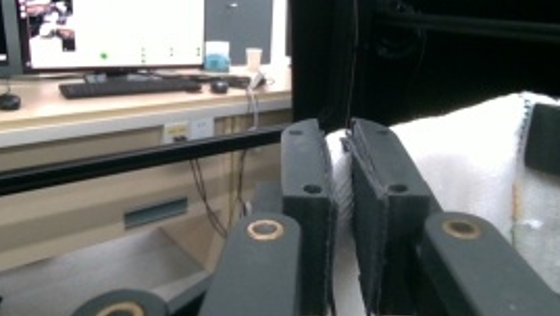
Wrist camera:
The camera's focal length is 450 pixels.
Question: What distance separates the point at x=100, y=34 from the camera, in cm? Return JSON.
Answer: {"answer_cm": 149.8}

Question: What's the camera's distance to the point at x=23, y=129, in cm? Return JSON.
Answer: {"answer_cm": 111.7}

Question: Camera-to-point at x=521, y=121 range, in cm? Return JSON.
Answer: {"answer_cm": 16.3}

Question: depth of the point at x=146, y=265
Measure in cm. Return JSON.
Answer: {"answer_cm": 184.8}

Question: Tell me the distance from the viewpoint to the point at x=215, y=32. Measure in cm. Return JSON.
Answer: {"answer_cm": 460.1}

